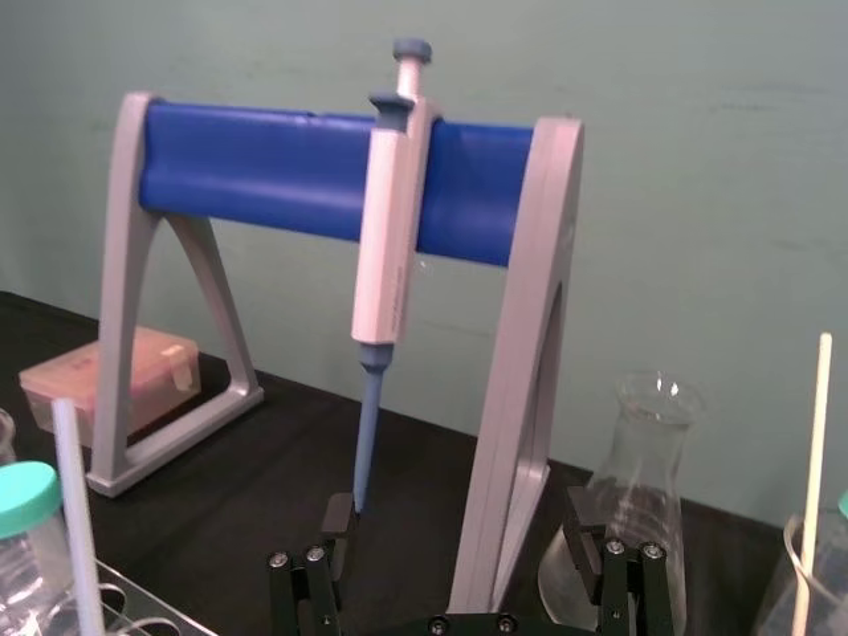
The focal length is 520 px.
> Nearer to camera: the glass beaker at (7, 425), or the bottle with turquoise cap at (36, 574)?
bottle with turquoise cap
